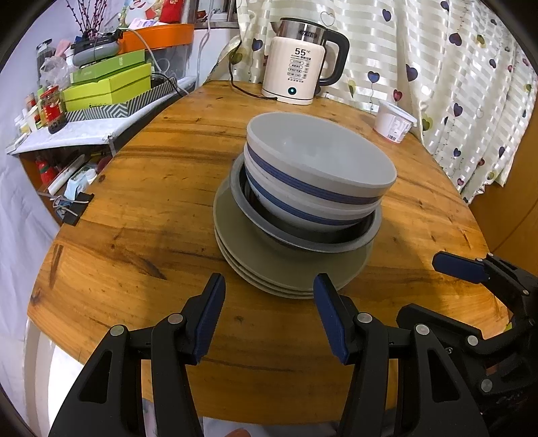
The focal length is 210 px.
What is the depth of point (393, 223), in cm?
24.2
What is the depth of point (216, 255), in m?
0.178
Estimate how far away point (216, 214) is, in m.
0.162
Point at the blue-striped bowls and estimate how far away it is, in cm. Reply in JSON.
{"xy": [316, 174], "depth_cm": 9.6}
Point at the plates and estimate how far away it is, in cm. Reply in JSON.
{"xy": [285, 269], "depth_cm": 14.4}
